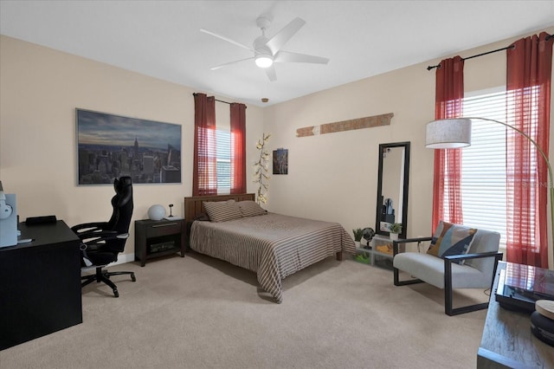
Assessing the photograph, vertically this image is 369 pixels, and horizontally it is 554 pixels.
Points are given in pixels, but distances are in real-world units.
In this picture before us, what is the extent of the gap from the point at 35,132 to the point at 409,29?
4.57 meters

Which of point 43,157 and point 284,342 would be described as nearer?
point 284,342

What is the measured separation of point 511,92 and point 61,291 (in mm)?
5053

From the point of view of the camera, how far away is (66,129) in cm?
335

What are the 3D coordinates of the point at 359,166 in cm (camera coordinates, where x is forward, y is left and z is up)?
(430, -141, 30)

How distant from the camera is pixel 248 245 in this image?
10.4 ft

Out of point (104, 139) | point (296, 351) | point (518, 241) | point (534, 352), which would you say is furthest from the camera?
point (104, 139)

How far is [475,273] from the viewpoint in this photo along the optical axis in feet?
8.41

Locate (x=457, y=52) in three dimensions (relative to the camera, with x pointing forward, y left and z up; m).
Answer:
(3.30, -2.35, 1.72)

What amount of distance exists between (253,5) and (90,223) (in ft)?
10.2

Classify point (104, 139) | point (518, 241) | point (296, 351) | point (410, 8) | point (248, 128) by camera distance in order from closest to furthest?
point (296, 351) < point (410, 8) < point (518, 241) < point (104, 139) < point (248, 128)

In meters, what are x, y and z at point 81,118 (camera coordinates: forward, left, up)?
(3.45, 2.66, 0.90)

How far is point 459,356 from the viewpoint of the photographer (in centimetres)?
190

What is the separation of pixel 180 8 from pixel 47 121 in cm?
232

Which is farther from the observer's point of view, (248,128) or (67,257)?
(248,128)

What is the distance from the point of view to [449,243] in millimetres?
2939

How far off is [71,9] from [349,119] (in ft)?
12.6

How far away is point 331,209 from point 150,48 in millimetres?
3727

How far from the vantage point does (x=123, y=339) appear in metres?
2.09

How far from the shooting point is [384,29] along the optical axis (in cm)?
275

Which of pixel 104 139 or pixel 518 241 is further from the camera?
pixel 104 139

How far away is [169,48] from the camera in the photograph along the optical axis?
3.19 metres

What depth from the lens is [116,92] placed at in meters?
3.75
